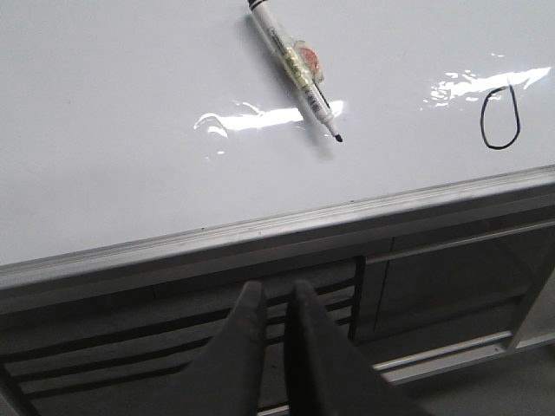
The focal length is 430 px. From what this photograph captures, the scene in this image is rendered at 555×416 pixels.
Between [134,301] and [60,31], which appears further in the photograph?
[134,301]

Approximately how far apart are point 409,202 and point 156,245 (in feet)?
0.76

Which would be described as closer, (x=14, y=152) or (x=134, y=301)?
(x=14, y=152)

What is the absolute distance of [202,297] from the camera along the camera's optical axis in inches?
17.95

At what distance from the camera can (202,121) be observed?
0.36 meters

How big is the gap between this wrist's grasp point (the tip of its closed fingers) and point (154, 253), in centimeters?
26.2

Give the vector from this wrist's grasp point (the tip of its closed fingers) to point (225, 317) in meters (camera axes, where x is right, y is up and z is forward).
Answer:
(-0.057, -0.108, 0.359)

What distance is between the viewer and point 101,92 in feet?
1.11

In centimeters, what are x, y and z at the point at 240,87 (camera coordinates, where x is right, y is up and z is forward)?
(-3.1, 8.7, 36.0)

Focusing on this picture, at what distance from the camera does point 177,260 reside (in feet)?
1.24

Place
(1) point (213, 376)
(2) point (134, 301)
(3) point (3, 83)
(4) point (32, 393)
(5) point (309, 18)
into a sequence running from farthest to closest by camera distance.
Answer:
(4) point (32, 393), (2) point (134, 301), (5) point (309, 18), (3) point (3, 83), (1) point (213, 376)

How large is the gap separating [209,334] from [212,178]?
213 mm

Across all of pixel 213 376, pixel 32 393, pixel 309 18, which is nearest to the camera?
pixel 213 376

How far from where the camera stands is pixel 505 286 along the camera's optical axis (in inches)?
24.39

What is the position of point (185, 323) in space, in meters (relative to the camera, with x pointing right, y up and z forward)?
(-0.100, -0.144, 0.464)

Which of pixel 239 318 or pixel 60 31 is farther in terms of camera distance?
pixel 60 31

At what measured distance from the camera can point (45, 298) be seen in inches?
15.49

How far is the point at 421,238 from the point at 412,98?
175mm

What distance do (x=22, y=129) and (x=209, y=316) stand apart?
0.26 metres

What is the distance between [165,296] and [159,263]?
87mm

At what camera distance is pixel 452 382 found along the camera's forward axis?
3.701 ft

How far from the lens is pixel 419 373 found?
0.70 meters

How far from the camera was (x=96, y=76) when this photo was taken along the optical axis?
336 millimetres

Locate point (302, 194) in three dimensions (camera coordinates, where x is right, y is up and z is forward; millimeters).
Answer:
(22, -4, 380)

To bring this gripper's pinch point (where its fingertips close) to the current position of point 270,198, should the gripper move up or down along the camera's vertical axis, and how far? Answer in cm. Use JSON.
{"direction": "up", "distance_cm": 2.6}

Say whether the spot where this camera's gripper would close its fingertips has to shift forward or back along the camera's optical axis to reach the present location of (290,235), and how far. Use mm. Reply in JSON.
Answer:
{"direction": "forward", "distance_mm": 265}

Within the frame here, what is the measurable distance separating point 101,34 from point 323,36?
0.18m
